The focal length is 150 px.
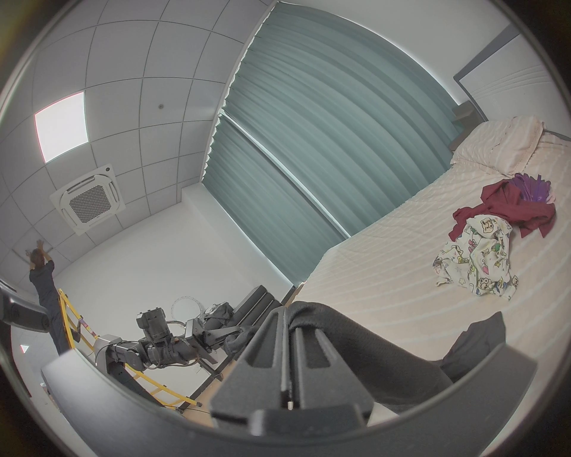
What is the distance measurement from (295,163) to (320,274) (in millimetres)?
1280

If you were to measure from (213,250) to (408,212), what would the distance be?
2899 mm

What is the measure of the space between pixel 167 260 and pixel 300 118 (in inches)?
114.61

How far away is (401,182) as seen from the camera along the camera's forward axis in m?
1.24

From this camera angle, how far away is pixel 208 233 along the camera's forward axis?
9.219ft

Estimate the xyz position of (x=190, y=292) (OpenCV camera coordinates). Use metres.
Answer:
(-1.558, 1.048, 2.177)

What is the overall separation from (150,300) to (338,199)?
3.09 meters

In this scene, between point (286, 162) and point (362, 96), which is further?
point (286, 162)

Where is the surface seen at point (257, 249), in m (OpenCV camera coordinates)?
(-0.525, 0.395, 2.899)

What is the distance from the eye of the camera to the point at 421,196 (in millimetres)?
875

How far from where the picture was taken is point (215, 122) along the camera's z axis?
203.1 centimetres

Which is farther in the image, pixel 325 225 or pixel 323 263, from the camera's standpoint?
pixel 325 225

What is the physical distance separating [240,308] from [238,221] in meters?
1.55

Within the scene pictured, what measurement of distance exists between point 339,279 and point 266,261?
2.01 metres

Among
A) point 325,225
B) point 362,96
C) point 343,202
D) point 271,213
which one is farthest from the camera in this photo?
point 271,213

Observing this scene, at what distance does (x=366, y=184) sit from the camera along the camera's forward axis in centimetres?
144.0

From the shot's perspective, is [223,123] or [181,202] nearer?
[223,123]

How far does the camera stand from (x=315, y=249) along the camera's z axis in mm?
2194

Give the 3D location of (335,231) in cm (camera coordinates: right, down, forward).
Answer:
(63.9, 3.2, 187.6)

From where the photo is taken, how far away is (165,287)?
2018mm

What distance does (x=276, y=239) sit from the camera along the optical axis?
2529mm

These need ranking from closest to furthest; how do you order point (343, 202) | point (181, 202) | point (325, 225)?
1. point (343, 202)
2. point (325, 225)
3. point (181, 202)

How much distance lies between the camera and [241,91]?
161.1 cm
